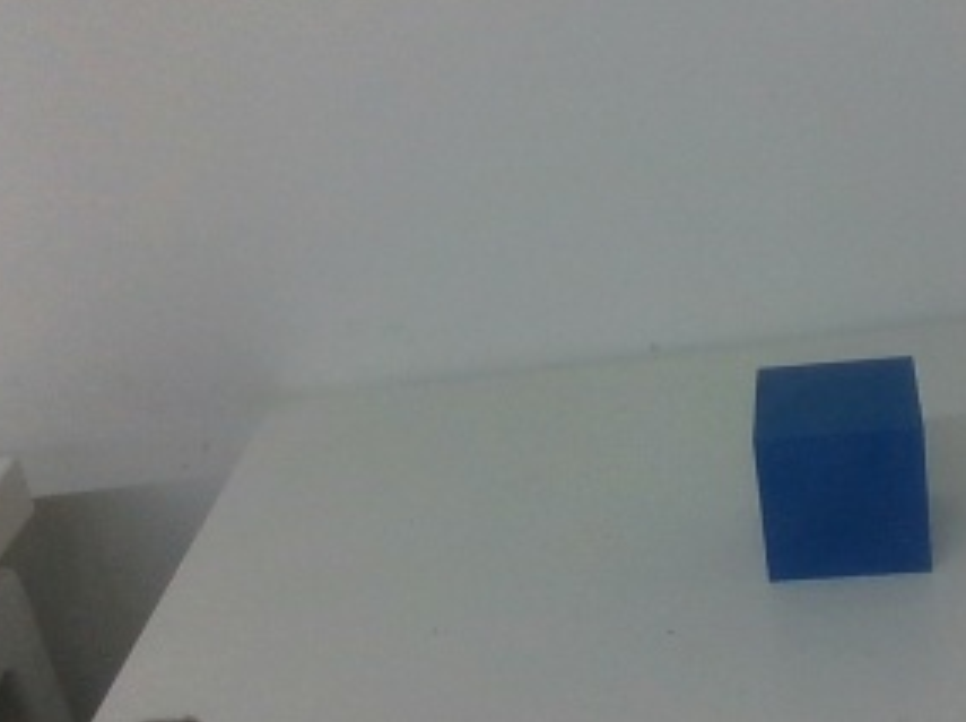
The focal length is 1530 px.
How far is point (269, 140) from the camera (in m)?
0.63
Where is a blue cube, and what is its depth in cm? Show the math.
Position in the image: (842, 476)
Endpoints: (832, 365), (850, 578)
Size in the image = √((850 - 832)² + (578 - 365)²) = 214 px
Real size ≈ 6.7 cm
Distance = focal length · real size / size in the image = 1530 · 6.7 / 214 = 47.9 cm
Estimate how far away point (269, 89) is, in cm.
61.7
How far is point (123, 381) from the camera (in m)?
0.68
